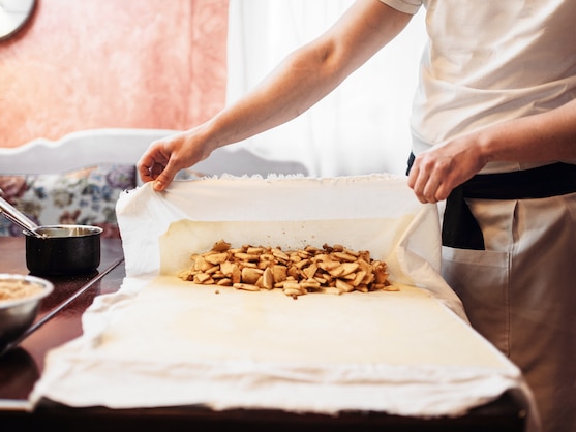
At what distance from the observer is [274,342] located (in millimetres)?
761

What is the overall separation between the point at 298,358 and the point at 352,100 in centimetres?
235

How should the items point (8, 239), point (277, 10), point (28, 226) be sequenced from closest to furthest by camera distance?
point (28, 226), point (8, 239), point (277, 10)

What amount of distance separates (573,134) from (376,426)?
709 mm

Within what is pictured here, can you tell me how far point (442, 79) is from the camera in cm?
133

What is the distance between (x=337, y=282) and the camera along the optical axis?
109cm

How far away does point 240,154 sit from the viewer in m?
3.01

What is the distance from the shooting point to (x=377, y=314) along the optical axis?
918 mm

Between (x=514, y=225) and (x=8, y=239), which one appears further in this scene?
(x=8, y=239)

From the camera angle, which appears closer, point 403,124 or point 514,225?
point 514,225

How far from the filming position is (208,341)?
0.76 metres

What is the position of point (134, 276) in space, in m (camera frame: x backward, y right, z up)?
(-1.19, -0.34, -0.13)

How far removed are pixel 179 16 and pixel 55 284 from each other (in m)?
2.16

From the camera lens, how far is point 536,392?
1.23 meters

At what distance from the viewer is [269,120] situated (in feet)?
4.61

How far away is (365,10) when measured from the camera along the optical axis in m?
1.37

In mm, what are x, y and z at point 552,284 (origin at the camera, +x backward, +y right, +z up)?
(-1239, 603, -157)

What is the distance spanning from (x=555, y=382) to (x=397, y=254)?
473 mm

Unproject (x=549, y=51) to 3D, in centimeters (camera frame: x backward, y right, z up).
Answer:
(-118, 57, 36)

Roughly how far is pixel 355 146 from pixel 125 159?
1278mm

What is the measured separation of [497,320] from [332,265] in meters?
0.45

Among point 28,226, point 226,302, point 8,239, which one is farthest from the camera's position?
point 8,239

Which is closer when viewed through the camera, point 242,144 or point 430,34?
point 430,34
